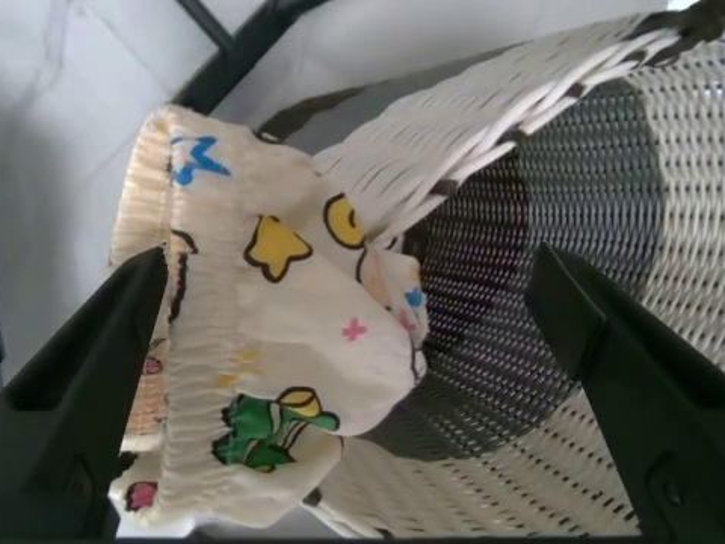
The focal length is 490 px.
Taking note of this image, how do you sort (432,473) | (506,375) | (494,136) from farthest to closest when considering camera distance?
(506,375) → (432,473) → (494,136)

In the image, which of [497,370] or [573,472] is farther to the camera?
[497,370]

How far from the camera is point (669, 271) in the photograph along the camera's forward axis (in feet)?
1.711

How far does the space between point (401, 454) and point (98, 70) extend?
0.460 meters

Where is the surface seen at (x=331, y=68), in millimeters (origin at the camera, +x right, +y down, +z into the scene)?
(-41, -256, 616)

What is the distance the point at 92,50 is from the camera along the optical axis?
1.510 feet

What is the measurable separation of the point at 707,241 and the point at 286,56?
0.488 meters

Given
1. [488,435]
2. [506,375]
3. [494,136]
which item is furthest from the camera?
[506,375]

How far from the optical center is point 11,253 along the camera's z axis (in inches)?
18.29

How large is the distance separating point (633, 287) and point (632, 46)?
371 mm

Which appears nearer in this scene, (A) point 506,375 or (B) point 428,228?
(A) point 506,375

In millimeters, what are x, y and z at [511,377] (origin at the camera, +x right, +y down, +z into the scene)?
(148, 106, 513)

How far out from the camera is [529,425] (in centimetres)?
44.8

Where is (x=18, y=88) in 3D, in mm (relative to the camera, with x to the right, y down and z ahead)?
(-330, -177, 434)

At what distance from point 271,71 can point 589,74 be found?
1.470 ft

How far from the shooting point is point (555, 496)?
0.363 meters

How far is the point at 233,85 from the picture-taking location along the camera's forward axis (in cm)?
53.8

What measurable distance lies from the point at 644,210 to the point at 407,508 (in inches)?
16.51

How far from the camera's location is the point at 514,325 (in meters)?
0.574

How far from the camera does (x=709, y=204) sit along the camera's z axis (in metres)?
0.494

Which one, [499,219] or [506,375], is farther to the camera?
[499,219]

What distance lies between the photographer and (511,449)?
1.379 ft

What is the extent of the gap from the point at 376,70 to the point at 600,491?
0.526 metres
